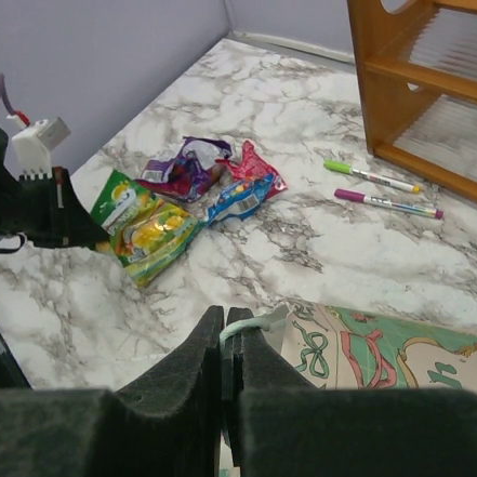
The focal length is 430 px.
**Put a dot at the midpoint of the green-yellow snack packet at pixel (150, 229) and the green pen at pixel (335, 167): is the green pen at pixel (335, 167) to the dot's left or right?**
Right

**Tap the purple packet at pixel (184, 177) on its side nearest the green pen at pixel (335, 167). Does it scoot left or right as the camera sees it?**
Left

